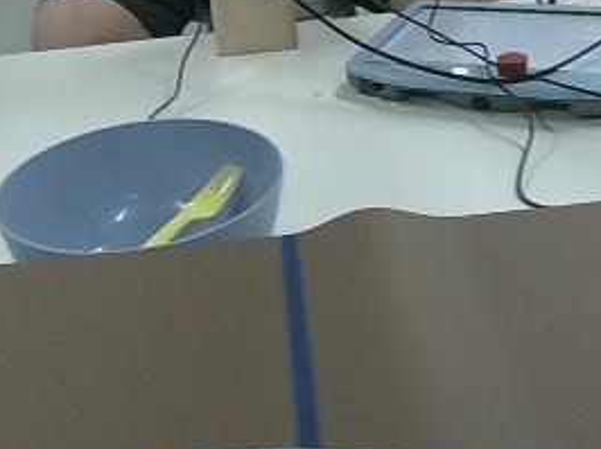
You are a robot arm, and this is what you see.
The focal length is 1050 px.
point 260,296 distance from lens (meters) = 0.559
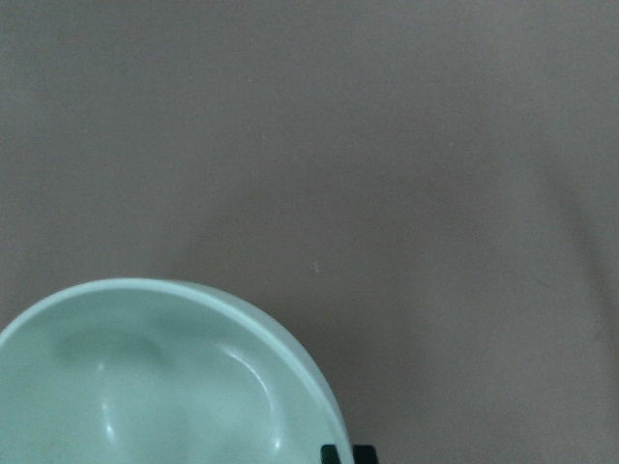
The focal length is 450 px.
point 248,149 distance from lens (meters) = 0.185
